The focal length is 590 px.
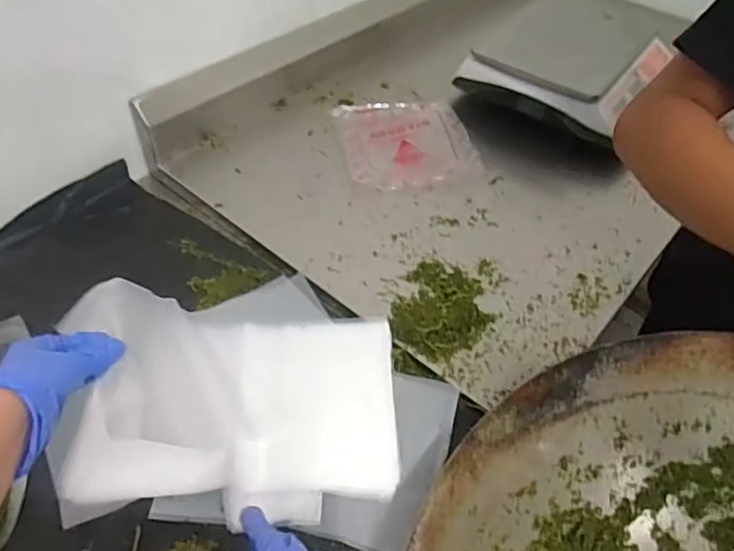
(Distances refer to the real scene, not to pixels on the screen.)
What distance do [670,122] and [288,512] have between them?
505 millimetres

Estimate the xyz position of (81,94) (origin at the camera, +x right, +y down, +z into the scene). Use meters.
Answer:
(-0.398, -0.252, 0.828)

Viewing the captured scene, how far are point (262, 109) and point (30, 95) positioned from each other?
0.380 m

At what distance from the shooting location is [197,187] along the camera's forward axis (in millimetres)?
901

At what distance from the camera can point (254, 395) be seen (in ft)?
2.159

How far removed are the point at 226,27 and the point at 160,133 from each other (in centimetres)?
19.9

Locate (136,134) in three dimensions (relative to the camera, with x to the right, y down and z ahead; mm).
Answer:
(-348, -213, 895)

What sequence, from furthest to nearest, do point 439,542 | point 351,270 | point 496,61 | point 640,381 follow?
point 496,61, point 351,270, point 640,381, point 439,542

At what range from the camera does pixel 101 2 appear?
0.793 meters

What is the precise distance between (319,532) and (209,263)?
0.409m

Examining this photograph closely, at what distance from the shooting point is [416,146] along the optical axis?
0.978 meters

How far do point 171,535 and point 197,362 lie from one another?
16.7cm

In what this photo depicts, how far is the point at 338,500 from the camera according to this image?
60.2cm

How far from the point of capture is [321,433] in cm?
64.7

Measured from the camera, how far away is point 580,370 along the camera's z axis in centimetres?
68.4

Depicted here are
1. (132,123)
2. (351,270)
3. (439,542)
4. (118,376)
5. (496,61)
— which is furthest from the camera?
(496,61)

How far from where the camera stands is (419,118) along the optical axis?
1026 millimetres

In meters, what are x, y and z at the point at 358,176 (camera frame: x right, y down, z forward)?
(-0.013, -0.154, 0.920)

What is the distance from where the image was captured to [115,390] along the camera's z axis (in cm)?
48.8

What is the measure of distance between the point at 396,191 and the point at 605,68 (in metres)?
0.421

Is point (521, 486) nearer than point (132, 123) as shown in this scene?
Yes

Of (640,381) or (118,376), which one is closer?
(118,376)

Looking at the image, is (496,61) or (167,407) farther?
(496,61)
